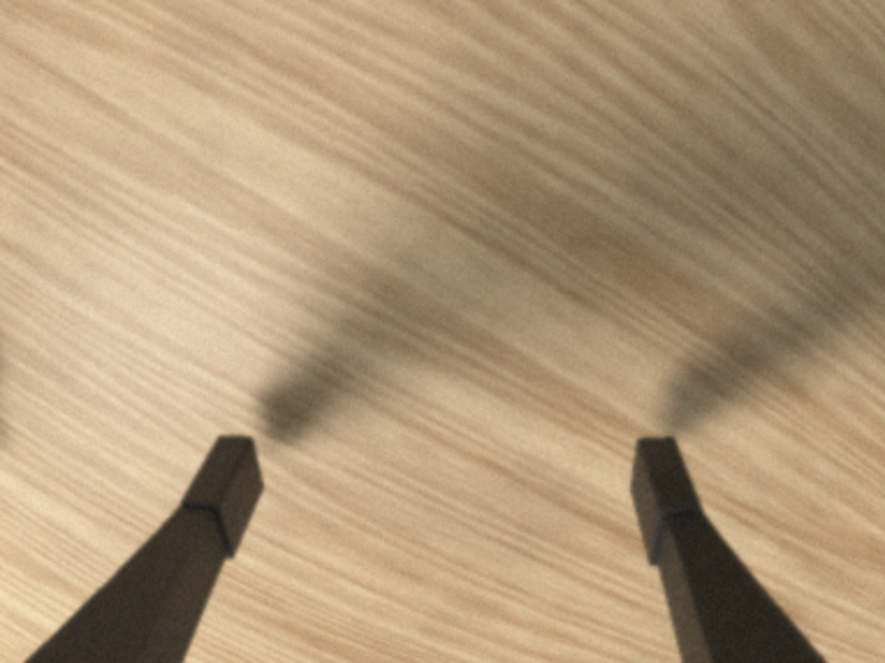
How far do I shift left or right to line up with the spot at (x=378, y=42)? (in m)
Left: 0.011 m
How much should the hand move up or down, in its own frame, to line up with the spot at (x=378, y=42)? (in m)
Up: 0.080 m
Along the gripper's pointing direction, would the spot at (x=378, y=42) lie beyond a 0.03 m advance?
No
